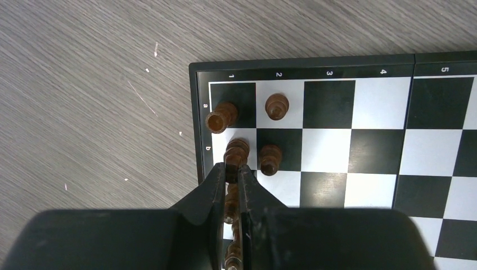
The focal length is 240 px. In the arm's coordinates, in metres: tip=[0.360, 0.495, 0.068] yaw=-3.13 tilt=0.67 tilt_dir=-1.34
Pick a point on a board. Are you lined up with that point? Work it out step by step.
Board: at (373, 135)
Spot straight below the gripper: (232, 163)
Error right in the image ≈ 0.090 m
Error up in the image ≈ 0.017 m
Image right, in the arm's axes = (cos(yaw), sin(yaw)) = (cos(-3.13), sin(-3.13)) = (-1.000, -0.012)
Image up, in the arm's axes = (-sin(yaw), cos(yaw)) = (0.012, -1.000)
Move = error right · image right + error up · image up = 0.090 · (-1.000, -0.012) + 0.017 · (0.012, -1.000) = (-0.090, -0.018) m
Goal = tip + move = (0.360, 0.495) + (-0.090, -0.018) = (0.270, 0.477) m
Distance to move = √((-0.090)² + (-0.018)²) = 0.092 m
Lined up (within 0.02 m)? 0.092 ≥ 0.02, so no
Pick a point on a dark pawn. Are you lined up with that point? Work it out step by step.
Dark pawn: at (277, 104)
Spot straight below the gripper: (232, 163)
Error right in the image ≈ 0.027 m
Error up in the image ≈ 0.038 m
Image right, in the arm's axes = (cos(yaw), sin(yaw)) = (cos(-3.13), sin(-3.13)) = (-1.000, -0.012)
Image up, in the arm's axes = (-sin(yaw), cos(yaw)) = (0.012, -1.000)
Move = error right · image right + error up · image up = 0.027 · (-1.000, -0.012) + 0.038 · (0.012, -1.000) = (-0.027, -0.038) m
Goal = tip + move = (0.360, 0.495) + (-0.027, -0.038) = (0.333, 0.457) m
Distance to move = √((-0.027)² + (-0.038)²) = 0.047 m
Lined up (within 0.02 m)? 0.047 ≥ 0.02, so no
